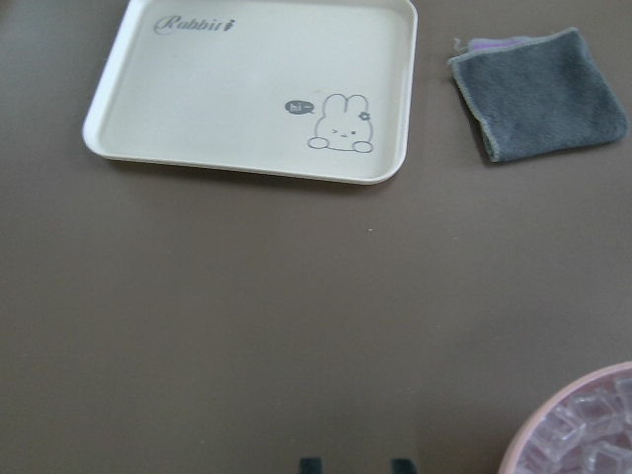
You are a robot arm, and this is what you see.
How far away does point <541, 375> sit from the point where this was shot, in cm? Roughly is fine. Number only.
34

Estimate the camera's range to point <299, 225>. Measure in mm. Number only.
400

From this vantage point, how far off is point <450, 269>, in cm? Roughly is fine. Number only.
38

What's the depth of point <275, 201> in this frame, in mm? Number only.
410

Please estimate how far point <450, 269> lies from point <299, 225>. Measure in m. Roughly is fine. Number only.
0.13

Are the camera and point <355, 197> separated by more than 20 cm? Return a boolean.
true

